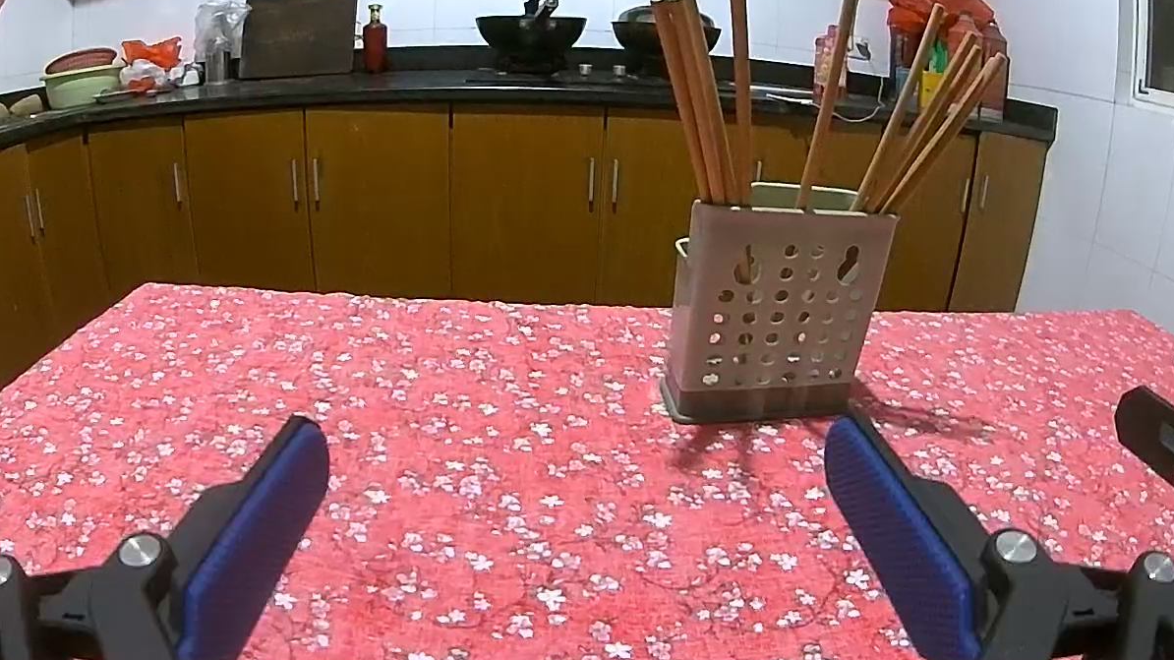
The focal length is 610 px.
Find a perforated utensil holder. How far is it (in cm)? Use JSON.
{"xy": [775, 285], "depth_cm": 34.6}
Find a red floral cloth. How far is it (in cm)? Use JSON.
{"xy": [561, 628], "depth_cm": 22.0}
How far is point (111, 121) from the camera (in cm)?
131.5
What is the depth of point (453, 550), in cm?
25.9
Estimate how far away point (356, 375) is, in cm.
40.5
